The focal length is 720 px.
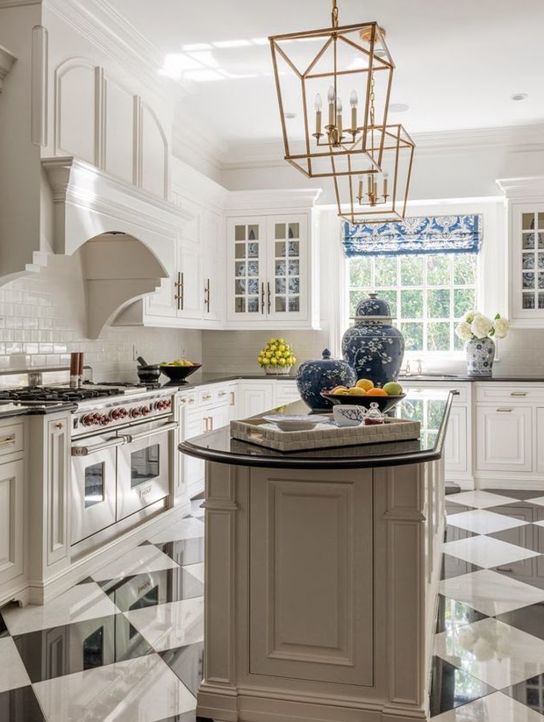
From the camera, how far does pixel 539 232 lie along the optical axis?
6.11m

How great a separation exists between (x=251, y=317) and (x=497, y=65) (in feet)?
9.50

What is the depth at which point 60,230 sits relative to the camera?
3555mm

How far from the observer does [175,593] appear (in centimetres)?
341

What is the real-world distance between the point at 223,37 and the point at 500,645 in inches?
143

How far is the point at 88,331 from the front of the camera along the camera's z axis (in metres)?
4.77

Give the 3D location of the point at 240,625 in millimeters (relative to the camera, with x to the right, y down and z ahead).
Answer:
(-99, 841, 2260)

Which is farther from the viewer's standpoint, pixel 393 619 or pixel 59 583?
pixel 59 583

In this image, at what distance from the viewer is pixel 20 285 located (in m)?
4.00

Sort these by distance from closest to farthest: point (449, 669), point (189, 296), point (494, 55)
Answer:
1. point (449, 669)
2. point (494, 55)
3. point (189, 296)

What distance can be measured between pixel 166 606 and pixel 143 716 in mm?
961

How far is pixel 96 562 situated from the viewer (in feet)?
12.3

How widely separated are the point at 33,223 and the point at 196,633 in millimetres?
2030

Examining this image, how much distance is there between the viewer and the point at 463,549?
411 cm

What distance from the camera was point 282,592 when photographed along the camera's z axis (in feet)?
7.33

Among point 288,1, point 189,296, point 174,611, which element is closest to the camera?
point 174,611

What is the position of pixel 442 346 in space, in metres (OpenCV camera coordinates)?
(1.60, -0.14, 6.77)

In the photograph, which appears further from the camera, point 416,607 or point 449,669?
point 449,669

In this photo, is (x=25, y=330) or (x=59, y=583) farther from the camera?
(x=25, y=330)

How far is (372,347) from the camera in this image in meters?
3.50

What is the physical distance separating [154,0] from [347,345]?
2.16 meters

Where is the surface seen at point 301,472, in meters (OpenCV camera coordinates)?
(0.09, 0.35, 2.22)

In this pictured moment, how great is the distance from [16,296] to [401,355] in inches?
83.9
